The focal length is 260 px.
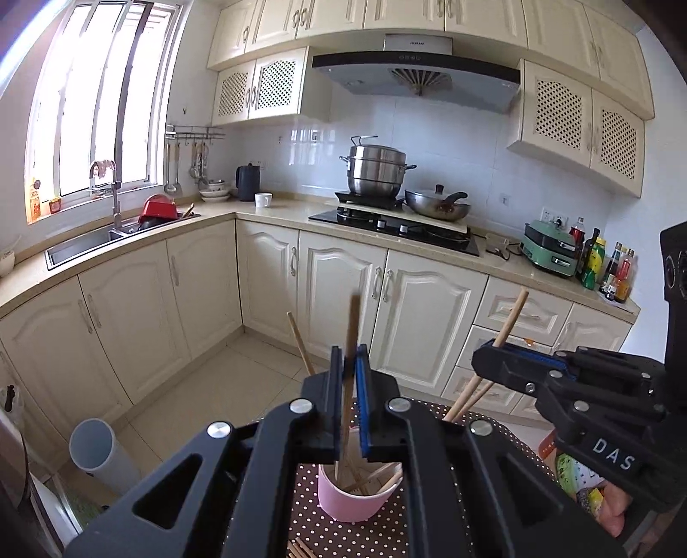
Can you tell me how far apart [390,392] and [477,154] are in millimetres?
1505

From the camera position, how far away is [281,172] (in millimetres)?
1714

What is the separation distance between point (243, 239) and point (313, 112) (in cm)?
82.5

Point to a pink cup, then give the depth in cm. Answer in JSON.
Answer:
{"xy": [357, 498], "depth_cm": 16.9}

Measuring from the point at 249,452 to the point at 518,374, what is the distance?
0.12m

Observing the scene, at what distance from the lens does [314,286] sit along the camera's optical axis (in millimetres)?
1221

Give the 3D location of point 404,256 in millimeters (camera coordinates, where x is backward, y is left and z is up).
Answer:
(-993, -222, 120)

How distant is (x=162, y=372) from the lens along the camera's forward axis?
3.295 feet

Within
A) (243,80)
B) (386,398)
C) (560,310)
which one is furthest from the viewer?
(243,80)

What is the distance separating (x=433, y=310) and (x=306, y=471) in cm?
86.3

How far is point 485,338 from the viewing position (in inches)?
38.36

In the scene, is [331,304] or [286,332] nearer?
[331,304]

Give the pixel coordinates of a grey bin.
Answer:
(101,451)

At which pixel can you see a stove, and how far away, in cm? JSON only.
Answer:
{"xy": [395, 219], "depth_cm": 112.3}

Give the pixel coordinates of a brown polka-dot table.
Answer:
[344, 537]

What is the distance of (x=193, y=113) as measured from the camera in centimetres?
123.7

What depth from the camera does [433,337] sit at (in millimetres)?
1070

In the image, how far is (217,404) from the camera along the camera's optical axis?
1.06 metres

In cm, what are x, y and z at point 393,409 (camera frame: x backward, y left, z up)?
(-7.6, -1.5, -3.8)

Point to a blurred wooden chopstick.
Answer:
[352, 344]

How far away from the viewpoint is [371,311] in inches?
45.18

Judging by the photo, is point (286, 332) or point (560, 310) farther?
point (286, 332)
